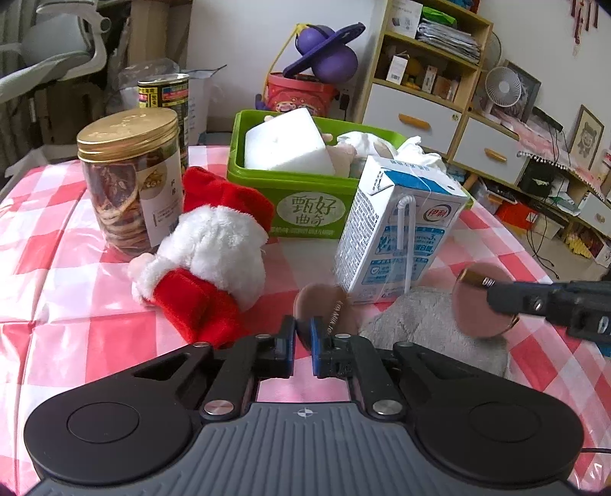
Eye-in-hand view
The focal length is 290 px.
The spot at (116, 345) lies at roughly 15 centimeters from the camera.
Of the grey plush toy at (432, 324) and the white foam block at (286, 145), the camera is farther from the white foam block.
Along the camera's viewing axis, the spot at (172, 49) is 97 centimeters out.
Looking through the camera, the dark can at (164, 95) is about 21 centimeters away.
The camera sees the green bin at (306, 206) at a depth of 24 centimeters.
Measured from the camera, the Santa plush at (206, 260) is 15 centimeters away.
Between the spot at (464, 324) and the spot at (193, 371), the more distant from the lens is the spot at (464, 324).
